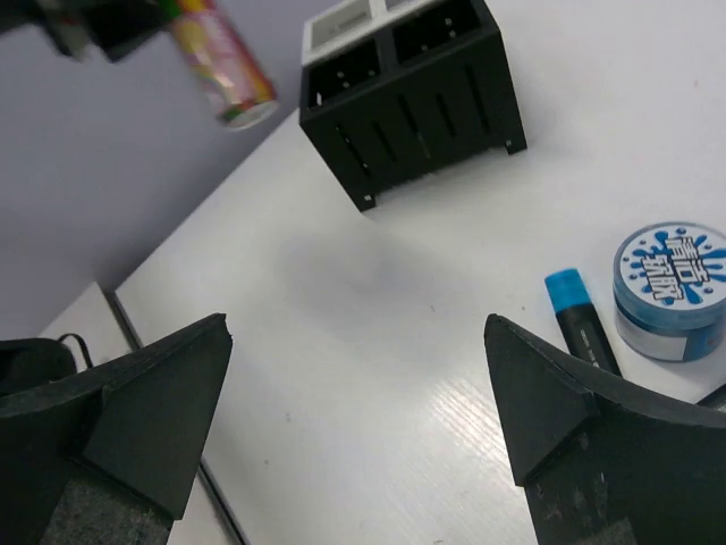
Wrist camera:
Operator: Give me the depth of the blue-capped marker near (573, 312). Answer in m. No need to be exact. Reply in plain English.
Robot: In camera coordinates, the blue-capped marker near (573, 312) has a depth of 0.32 m.
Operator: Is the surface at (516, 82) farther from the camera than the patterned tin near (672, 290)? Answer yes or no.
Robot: yes
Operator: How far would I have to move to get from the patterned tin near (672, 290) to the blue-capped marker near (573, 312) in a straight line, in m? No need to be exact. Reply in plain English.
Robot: Between the patterned tin near (672, 290) and the blue-capped marker near (573, 312), the distance is 0.08 m.
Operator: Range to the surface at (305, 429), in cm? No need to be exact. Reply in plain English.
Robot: Measured from the camera, the surface at (305, 429) is 38 cm away.
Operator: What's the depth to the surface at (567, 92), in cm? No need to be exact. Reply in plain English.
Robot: Looking through the camera, the surface at (567, 92) is about 46 cm away.
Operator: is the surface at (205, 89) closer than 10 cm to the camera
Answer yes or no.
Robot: no
